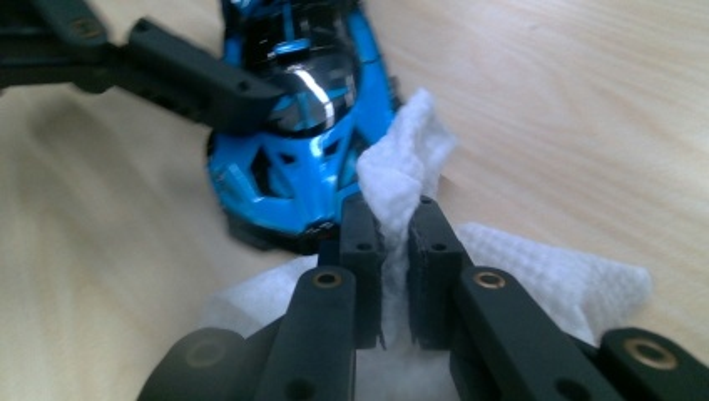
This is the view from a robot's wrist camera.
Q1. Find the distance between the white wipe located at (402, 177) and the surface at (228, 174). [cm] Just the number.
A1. 6

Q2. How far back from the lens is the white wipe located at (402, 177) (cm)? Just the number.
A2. 8

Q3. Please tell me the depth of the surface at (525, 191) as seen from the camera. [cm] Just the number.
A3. 12

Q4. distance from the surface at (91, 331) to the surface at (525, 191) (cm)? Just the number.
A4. 15

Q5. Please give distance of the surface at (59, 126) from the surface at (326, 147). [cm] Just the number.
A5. 15

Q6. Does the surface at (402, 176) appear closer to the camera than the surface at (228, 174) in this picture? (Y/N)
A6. Y

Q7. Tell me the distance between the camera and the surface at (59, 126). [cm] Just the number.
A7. 17

